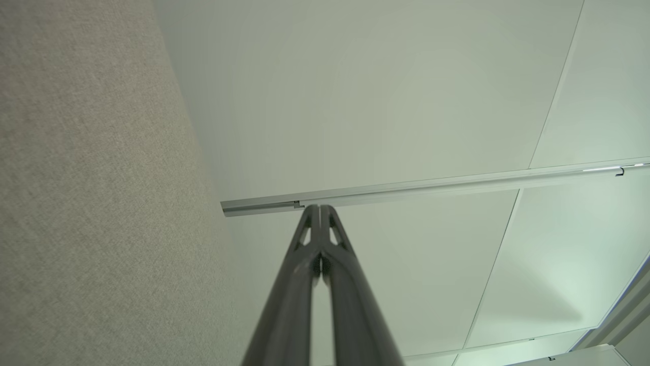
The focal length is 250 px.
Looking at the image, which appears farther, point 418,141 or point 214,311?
point 418,141

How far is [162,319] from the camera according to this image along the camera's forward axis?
0.236 meters

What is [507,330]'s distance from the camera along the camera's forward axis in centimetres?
131.9

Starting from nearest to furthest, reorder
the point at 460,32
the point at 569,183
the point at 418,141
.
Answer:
the point at 460,32 → the point at 418,141 → the point at 569,183

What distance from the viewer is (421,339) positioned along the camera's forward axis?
1.287 meters

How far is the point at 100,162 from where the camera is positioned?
0.186 metres

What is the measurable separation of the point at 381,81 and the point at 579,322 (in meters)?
1.842

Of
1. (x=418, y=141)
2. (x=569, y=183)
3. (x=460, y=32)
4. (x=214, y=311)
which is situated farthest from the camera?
(x=569, y=183)

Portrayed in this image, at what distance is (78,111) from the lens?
170 millimetres

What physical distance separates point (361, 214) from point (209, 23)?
2.200ft

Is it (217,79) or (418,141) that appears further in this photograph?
(418,141)

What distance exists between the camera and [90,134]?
17.9cm

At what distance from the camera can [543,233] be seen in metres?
0.961

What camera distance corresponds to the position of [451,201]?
84.6 centimetres

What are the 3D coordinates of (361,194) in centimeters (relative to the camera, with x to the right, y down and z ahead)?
(11.6, 0.1, 81.3)

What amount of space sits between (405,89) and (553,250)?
3.227 feet

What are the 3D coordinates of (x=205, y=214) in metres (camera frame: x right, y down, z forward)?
(-0.180, 0.030, 0.371)

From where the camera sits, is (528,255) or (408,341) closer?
(528,255)

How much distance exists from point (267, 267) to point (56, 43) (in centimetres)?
86.7

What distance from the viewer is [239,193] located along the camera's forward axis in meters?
0.767

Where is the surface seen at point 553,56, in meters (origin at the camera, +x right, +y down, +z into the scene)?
(0.617, -0.377, 0.639)

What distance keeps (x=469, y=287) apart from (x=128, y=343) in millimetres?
1248

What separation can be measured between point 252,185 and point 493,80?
745mm
